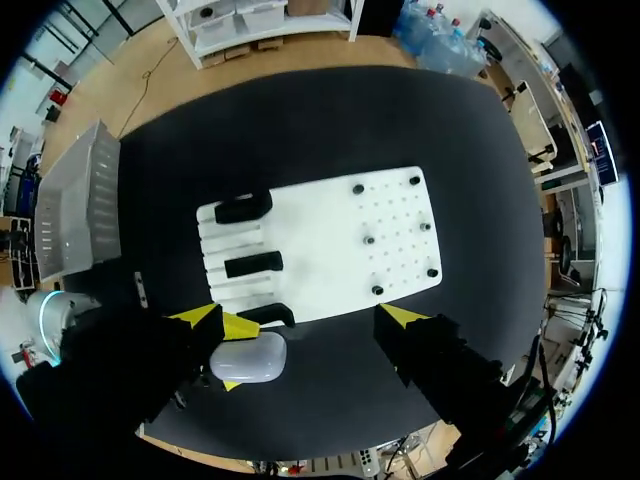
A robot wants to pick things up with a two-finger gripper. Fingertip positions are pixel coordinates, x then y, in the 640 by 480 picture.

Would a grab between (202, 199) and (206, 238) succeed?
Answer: No

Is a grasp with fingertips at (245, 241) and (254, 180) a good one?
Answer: Yes

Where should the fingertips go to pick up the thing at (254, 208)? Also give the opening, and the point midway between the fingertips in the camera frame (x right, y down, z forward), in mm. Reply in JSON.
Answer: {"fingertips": [[245, 190], [249, 232]], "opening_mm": 48, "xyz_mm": [-67, -25, 230]}

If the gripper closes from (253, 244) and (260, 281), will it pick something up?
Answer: Yes

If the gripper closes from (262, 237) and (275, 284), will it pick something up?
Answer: Yes

